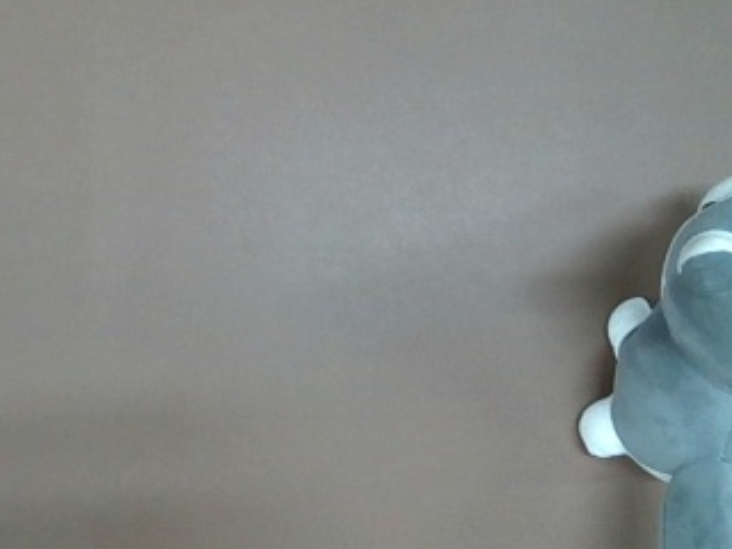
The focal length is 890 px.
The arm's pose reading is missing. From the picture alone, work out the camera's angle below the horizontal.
83 degrees
